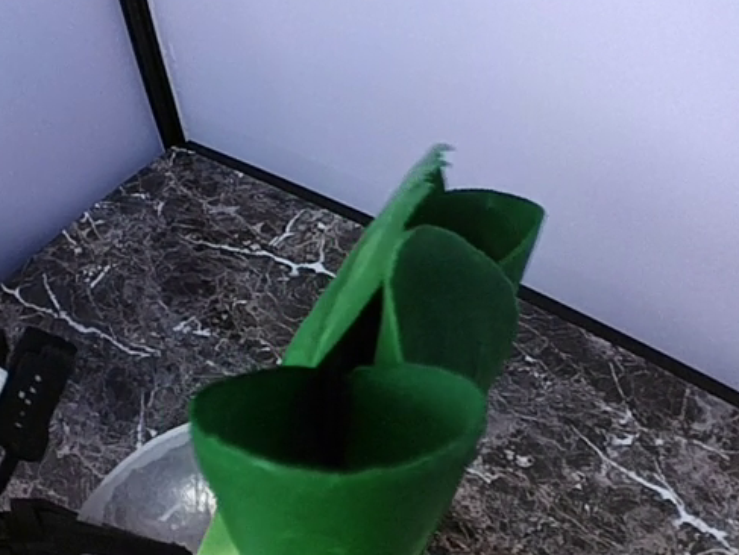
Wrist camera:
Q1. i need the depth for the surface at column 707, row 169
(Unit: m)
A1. 0.376 m

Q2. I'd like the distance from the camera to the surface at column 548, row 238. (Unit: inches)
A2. 20.9 in

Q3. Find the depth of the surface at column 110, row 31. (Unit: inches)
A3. 24.7 in

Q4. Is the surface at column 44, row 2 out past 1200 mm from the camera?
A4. No

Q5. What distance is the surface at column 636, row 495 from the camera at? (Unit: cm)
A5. 40.8 cm

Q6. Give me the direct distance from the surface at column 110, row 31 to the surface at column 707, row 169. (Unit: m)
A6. 0.757 m

